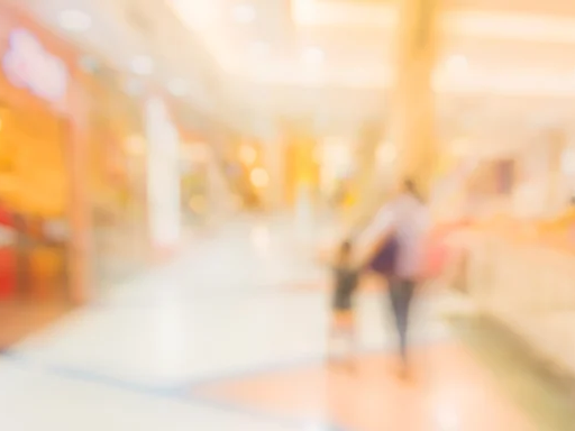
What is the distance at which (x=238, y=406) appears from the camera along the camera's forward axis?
100 inches

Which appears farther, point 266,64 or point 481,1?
point 266,64

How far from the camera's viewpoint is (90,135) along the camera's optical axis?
4.42 metres

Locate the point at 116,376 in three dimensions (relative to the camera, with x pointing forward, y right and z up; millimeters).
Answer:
(2955, -960, -904)

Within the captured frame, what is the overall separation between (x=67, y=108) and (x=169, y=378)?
235 cm

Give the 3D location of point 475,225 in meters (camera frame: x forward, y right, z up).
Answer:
(2.66, 0.96, -0.05)

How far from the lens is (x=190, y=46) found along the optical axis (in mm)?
4066

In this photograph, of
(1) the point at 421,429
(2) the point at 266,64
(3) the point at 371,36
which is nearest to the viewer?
(1) the point at 421,429

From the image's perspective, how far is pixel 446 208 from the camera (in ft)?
8.86

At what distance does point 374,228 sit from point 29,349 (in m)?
2.39

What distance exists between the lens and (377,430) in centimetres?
230

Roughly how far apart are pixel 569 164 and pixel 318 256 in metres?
1.80

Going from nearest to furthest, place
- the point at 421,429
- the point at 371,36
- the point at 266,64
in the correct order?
the point at 421,429
the point at 371,36
the point at 266,64

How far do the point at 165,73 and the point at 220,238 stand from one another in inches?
107

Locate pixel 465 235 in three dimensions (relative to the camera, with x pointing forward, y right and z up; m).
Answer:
(2.77, 0.95, -0.10)

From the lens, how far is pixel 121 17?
3328 millimetres

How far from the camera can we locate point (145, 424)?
7.82 ft

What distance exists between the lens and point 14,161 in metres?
3.74

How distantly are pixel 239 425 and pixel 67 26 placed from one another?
2870mm

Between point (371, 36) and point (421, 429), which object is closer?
point (421, 429)

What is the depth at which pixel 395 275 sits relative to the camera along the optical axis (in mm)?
2835

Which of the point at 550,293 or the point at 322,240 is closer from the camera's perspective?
the point at 550,293

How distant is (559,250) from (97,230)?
3707 mm
